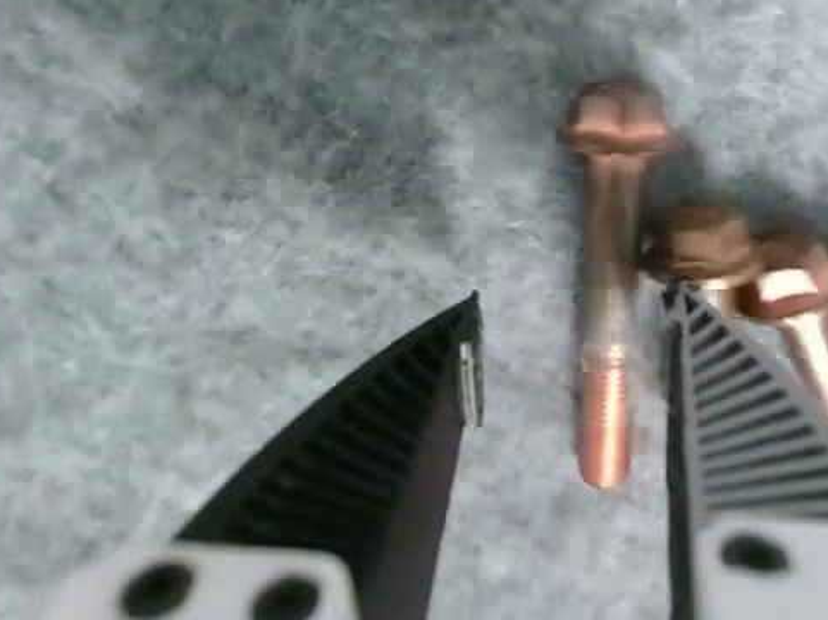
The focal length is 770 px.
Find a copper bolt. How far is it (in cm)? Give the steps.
Position in the image: (706, 248)
Edge pixels: (665, 227), (755, 274)
Size in pixels = √((755 - 665)² + (274 - 227)²) = 102 px
Physical size ≈ 1.7 cm
Depth = focal length · physical size / size in pixels = 770 · 1.7 / 102 = 12.8 cm
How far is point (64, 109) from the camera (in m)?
0.127
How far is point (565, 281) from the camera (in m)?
0.143
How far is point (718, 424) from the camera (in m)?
0.095
